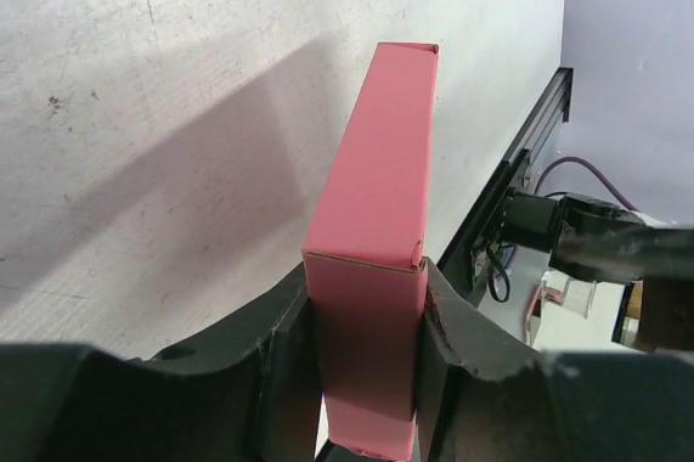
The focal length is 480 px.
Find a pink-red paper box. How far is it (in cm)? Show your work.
Position in the image: (362, 246)
Opposite edges: (303, 246), (422, 252)
Apparent size = sqrt((422 - 303)^2 + (252 - 246)^2) = 119 px
Real size ≈ 2.5 cm
Distance from the camera = focal length * real size / apparent size = 480 * 2.5 / 119 = 10.1 cm
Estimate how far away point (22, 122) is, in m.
0.13
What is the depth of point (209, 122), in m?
0.18
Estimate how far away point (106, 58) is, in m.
0.15
